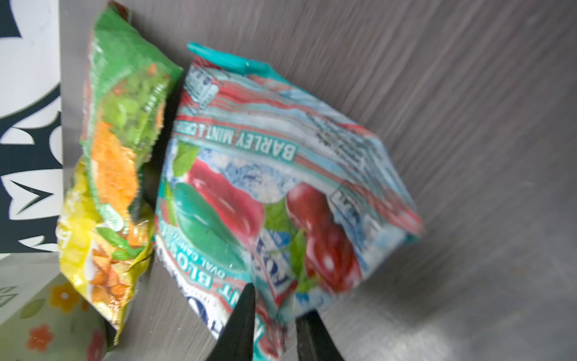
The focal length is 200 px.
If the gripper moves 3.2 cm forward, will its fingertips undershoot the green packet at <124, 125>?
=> Yep.
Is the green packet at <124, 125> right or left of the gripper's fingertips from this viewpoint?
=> left
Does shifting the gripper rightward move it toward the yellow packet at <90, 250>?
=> Nope.
